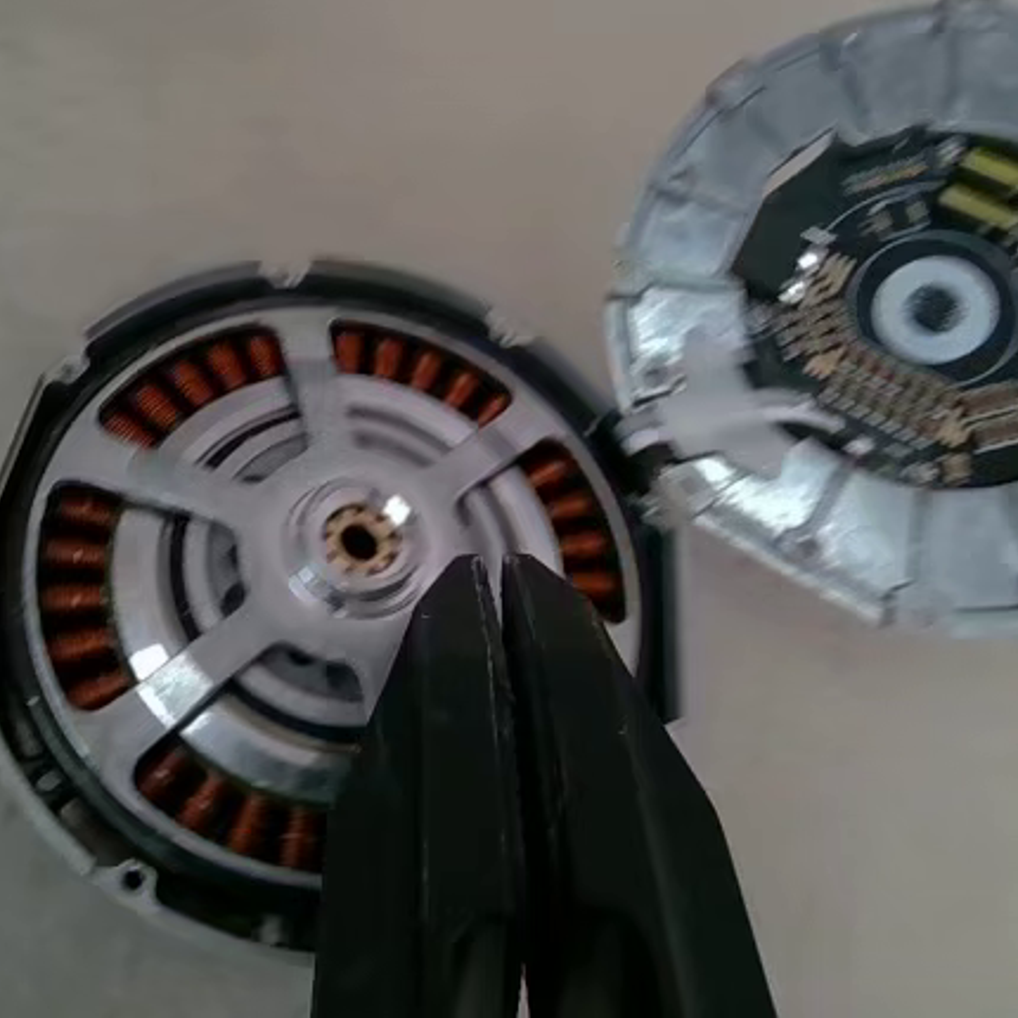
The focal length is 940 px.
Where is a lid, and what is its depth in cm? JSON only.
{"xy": [884, 344], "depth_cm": 12.8}
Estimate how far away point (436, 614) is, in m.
0.084
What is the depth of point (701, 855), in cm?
6.3
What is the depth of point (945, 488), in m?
0.123
